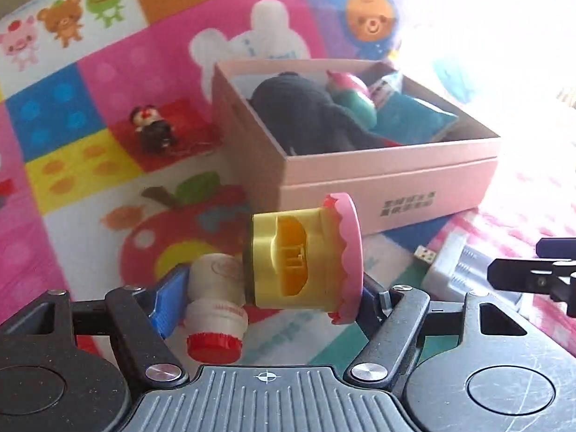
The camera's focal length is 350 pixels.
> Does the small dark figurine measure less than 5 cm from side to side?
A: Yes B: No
A
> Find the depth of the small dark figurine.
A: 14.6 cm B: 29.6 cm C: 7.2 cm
B
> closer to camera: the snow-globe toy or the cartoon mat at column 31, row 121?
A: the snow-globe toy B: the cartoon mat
A
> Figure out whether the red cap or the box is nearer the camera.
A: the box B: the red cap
B
